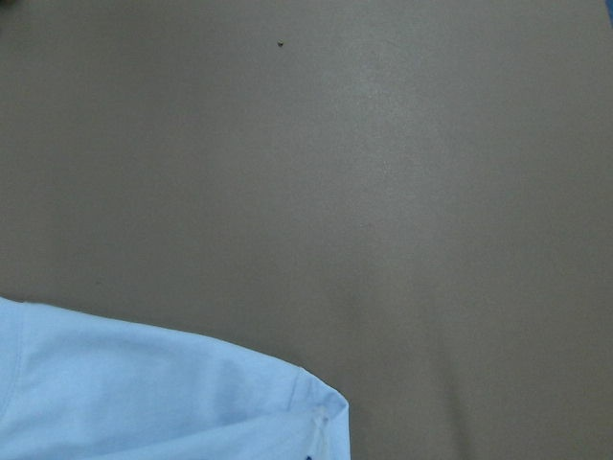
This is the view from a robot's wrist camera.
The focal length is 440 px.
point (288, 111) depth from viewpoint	27 centimeters
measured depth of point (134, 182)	25 centimeters
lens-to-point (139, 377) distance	23 centimeters
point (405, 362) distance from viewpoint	23 centimeters
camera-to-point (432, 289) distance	24 centimeters
